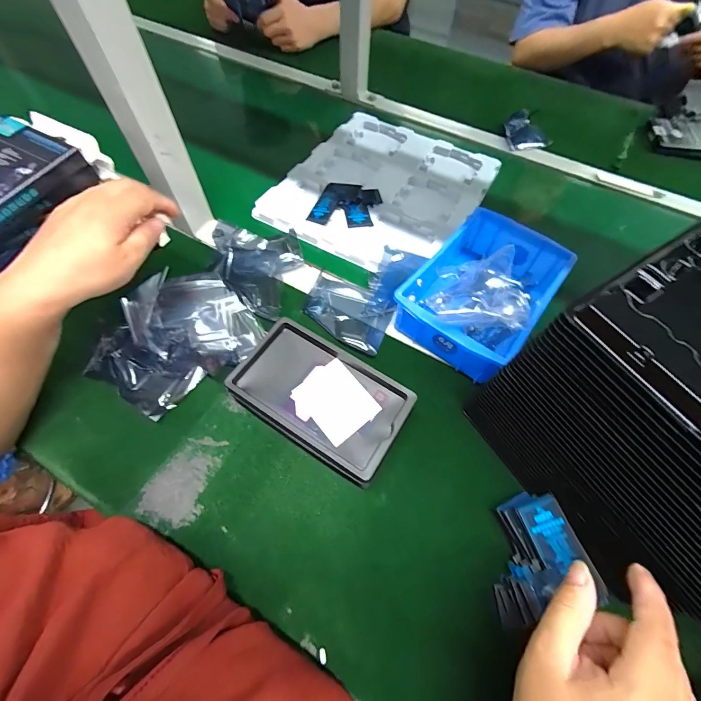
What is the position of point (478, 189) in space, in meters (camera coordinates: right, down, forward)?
(0.203, -0.255, 0.523)

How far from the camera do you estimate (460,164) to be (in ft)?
1.856

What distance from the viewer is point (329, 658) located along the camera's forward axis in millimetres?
255

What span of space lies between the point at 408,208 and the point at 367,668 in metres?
0.528

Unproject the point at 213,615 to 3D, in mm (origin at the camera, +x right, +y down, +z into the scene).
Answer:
(-94, 183, 236)

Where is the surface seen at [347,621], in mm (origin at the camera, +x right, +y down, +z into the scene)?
(-2, 214, 268)

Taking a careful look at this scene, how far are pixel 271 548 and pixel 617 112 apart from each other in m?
1.015

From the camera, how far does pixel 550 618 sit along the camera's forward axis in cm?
19.7

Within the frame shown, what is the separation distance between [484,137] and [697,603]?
2.237ft

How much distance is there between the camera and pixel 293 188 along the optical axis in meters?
0.518

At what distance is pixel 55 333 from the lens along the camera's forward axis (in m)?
0.281

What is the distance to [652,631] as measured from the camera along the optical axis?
0.570 ft

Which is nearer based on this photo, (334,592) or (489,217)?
(334,592)

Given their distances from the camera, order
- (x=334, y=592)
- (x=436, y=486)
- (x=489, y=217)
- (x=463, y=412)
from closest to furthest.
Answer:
(x=334, y=592) → (x=436, y=486) → (x=463, y=412) → (x=489, y=217)

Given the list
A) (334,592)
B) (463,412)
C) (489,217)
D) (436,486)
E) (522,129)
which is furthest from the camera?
(522,129)

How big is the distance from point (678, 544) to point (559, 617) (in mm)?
110

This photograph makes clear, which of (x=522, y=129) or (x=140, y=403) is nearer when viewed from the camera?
(x=140, y=403)

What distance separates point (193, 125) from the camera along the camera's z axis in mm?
713

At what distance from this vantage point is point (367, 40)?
0.612 metres

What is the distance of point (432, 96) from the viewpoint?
2.438 feet

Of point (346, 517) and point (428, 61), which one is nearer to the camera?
point (346, 517)

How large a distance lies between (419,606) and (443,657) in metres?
0.033

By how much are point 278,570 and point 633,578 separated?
24.9 cm
